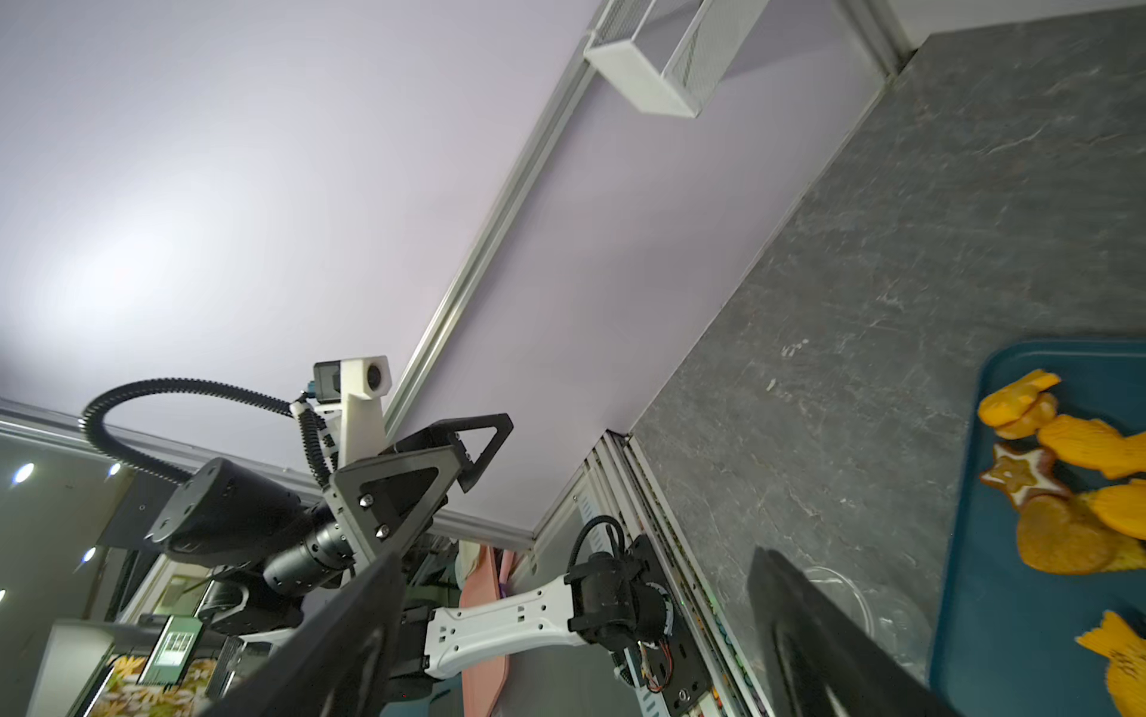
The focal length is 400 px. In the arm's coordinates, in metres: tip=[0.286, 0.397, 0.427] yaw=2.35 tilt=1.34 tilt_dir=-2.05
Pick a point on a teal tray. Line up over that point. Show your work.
Teal tray: at (1009, 661)
Spot straight below the gripper: (1045, 681)
Gap right in the picture: about -0.014 m
Gap up in the picture: about 0.011 m
Picture right, in the arm's axes = (cos(yaw), sin(yaw)) = (cos(2.35), sin(2.35)) = (-0.703, 0.711)
Picture up, in the arm's axes = (-sin(yaw), cos(yaw)) = (-0.711, -0.703)
Move = gap right * picture right + gap up * picture up = -0.014 * (-0.703, 0.711) + 0.011 * (-0.711, -0.703) = (0.002, -0.018) m
Goal = tip + move = (0.286, 0.397) + (0.002, -0.018) = (0.288, 0.379) m
Distance to move = sqrt(0.002^2 + (-0.018)^2) = 0.018 m
Lined up before moving (within 0.02 m)? 0.018 < 0.02, so yes
